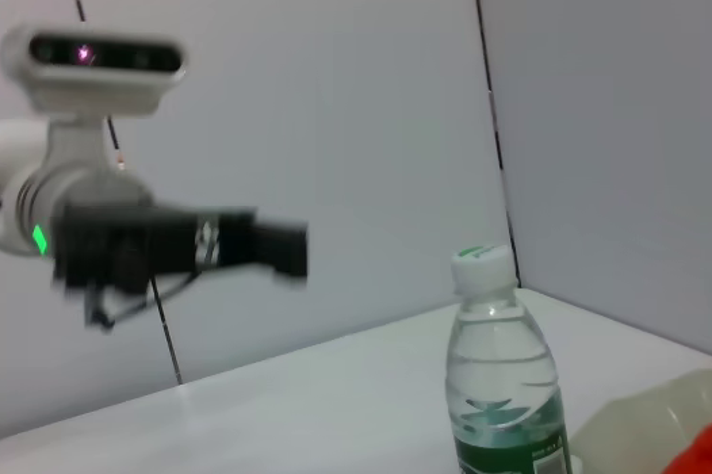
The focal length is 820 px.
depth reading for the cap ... 41.0 centimetres
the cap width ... 3.1 centimetres
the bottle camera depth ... 41.6 centimetres
